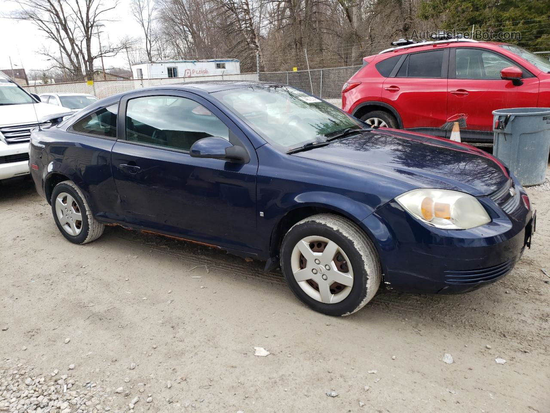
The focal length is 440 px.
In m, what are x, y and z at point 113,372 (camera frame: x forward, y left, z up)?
(2.63, 0.96, -0.99)

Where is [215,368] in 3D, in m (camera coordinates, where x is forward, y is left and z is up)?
(2.63, 0.36, -0.96)

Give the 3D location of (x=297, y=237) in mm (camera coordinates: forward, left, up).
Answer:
(2994, -153, -209)

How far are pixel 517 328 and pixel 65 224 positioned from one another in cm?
425

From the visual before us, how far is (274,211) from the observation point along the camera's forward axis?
310 cm

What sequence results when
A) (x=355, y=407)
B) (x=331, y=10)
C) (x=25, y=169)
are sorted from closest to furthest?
1. (x=355, y=407)
2. (x=25, y=169)
3. (x=331, y=10)

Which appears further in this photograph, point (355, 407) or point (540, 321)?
point (540, 321)

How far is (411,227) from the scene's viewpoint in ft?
8.58

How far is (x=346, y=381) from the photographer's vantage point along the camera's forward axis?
2455mm

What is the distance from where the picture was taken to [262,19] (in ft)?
106

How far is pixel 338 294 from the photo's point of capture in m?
2.97

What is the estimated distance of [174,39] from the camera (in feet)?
163

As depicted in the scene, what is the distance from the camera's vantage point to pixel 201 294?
138 inches

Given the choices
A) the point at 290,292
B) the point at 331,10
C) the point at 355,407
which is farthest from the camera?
the point at 331,10

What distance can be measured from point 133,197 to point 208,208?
86 centimetres

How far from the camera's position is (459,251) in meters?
2.56

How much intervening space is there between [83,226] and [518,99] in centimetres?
597

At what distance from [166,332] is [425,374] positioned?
1.68 metres

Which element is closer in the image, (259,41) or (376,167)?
(376,167)

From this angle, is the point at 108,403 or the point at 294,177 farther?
the point at 294,177

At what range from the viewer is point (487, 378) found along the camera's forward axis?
242 centimetres

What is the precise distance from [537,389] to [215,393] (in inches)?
67.3

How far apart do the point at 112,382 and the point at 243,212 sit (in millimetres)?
1399
